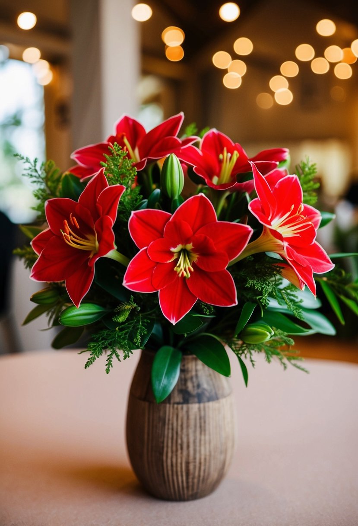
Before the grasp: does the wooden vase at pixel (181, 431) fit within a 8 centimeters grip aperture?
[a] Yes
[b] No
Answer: b
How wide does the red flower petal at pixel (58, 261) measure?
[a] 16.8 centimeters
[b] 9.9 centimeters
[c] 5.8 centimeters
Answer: c
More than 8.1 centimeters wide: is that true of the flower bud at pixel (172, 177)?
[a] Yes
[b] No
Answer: b
